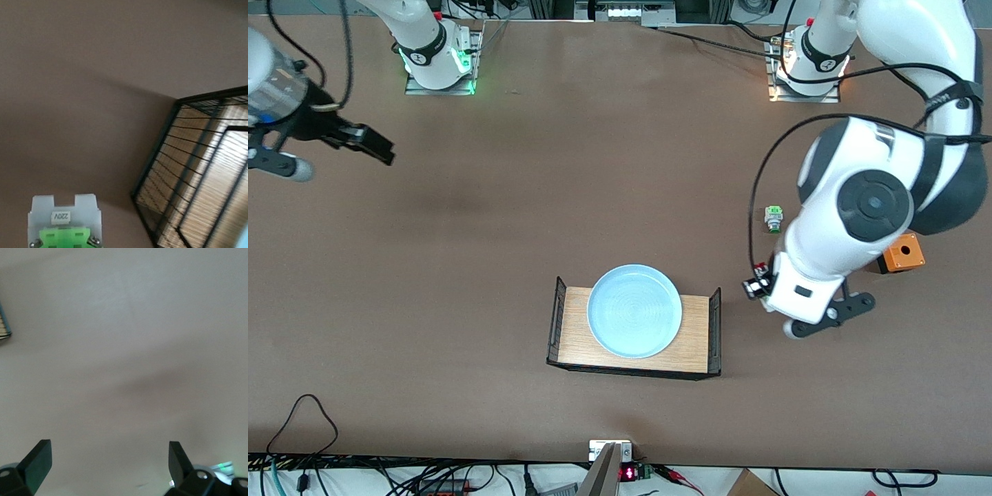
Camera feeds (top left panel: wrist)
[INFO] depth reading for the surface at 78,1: 0.43 meters
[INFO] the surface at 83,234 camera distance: 0.14 meters
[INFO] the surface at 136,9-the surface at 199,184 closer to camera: The surface at 199,184
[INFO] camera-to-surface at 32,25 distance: 0.42 meters
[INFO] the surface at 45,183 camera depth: 0.43 meters
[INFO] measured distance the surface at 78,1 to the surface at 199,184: 0.30 meters
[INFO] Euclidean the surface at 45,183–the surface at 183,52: 0.27 meters
